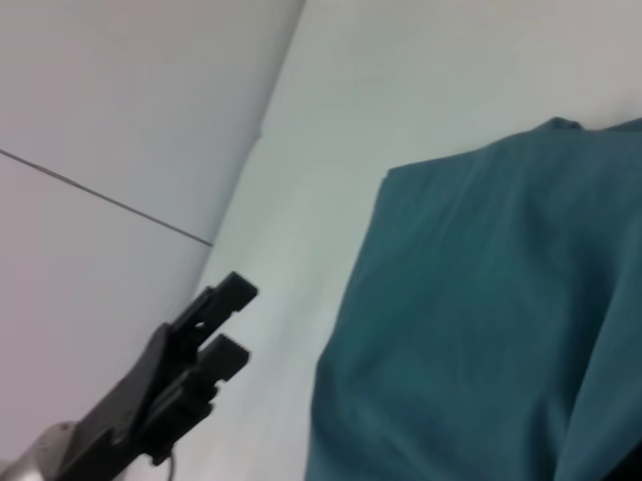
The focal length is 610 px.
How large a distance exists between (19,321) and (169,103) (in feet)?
1.06

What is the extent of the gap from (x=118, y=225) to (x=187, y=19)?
28.8 centimetres

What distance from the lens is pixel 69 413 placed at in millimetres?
719

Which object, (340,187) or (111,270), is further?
(111,270)

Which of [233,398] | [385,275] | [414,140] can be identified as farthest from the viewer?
[233,398]

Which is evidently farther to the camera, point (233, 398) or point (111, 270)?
point (111, 270)

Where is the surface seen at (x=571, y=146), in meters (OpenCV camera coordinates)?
(0.122, -0.049, 0.306)

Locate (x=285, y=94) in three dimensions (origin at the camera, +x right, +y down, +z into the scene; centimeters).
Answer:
(-5.3, -19.2, 78.2)

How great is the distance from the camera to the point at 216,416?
58.5 centimetres

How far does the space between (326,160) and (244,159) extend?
0.915 ft

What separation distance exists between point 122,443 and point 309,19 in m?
0.65

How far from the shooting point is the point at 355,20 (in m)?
0.68

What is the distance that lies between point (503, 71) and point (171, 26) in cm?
53.0

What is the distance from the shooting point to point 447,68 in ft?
1.55

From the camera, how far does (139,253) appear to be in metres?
0.78

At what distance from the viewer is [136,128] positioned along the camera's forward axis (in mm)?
775

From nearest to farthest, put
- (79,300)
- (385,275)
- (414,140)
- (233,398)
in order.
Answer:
(385,275) < (414,140) < (233,398) < (79,300)

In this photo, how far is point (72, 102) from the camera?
73.4cm

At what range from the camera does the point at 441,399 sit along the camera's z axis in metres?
0.31

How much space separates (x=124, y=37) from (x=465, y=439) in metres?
0.67

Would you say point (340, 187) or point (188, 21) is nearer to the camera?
point (340, 187)

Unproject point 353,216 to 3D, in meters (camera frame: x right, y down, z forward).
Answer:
(0.023, -0.023, 0.509)

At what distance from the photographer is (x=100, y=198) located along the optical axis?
0.75 meters
